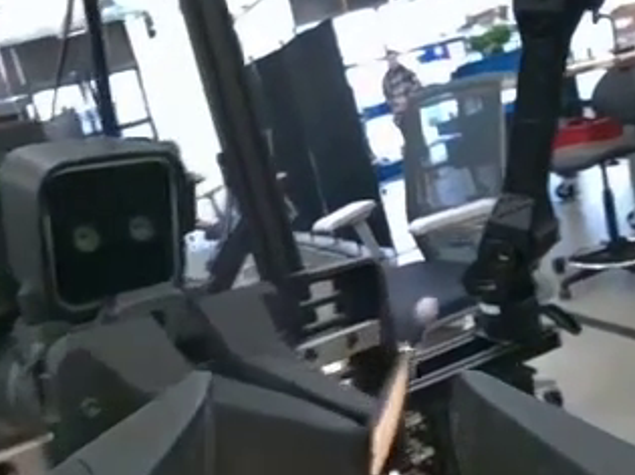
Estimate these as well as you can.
distant one of the surface at (442, 258), the surface at (619, 224): The surface at (619, 224).
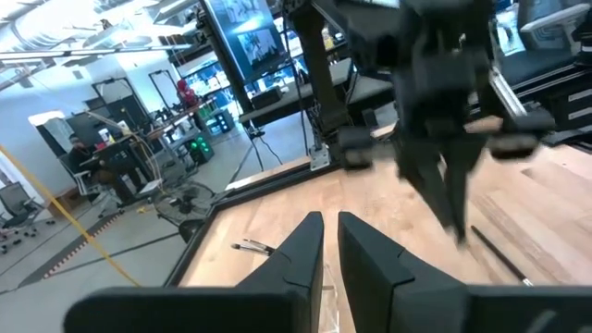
distant one of the surface at (222, 54), the surface at (456, 123): The surface at (222, 54).
